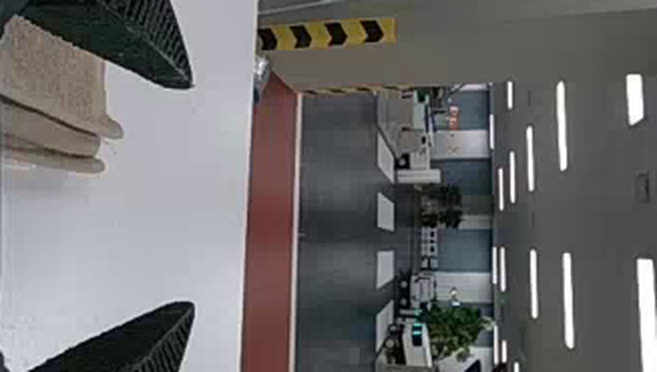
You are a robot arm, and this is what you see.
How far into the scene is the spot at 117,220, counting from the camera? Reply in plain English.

The estimated depth of the spot at 117,220 from the camera is 35.2 centimeters.

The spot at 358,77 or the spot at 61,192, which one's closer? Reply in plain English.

Between the spot at 61,192 and the spot at 358,77, the one that comes first in depth is the spot at 61,192.

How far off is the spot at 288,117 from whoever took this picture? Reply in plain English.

The distance between the lens and the spot at 288,117 is 323.3 centimeters.

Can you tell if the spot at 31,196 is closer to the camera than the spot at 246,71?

Yes

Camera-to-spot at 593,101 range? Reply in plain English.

The photo places the spot at 593,101 at a depth of 471.4 centimeters.

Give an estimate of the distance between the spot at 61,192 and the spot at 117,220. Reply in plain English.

Taking depth into account, the spot at 61,192 and the spot at 117,220 are 5.3 centimeters apart.

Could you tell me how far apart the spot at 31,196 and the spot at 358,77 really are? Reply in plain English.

The spot at 31,196 and the spot at 358,77 are 258.7 centimeters apart.

